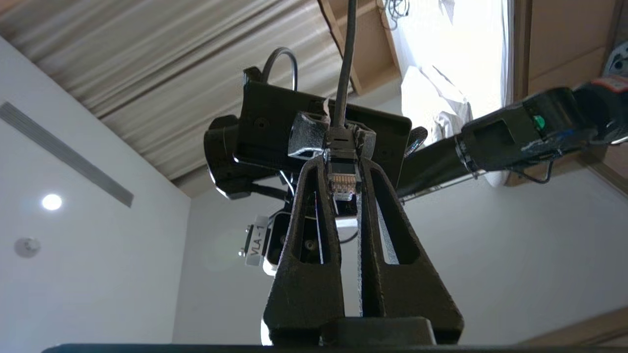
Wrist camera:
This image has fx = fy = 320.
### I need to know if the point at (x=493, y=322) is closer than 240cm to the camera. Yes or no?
Yes.

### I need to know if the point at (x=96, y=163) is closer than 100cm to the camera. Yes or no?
No.

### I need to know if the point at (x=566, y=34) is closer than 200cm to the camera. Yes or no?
Yes.

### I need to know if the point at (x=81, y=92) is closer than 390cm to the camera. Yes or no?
Yes.

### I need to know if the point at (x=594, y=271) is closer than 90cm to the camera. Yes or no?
No.

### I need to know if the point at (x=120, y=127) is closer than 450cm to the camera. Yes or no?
Yes.

